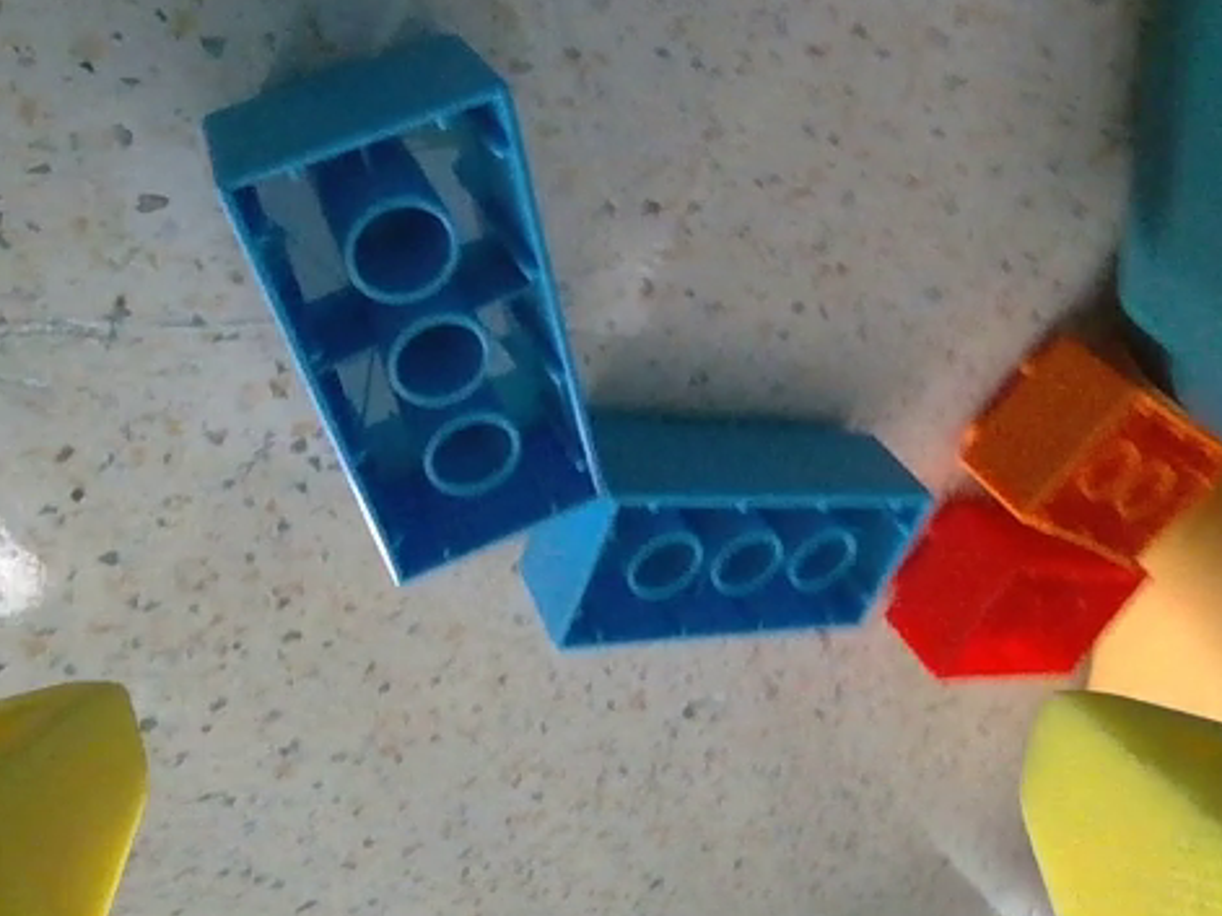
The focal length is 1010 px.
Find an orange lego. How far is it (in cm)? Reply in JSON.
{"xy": [1088, 452], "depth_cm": 18.5}
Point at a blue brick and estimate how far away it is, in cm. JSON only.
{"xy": [372, 180], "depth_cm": 11.1}
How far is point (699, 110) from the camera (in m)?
0.142
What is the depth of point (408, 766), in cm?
20.0
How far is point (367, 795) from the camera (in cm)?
20.1
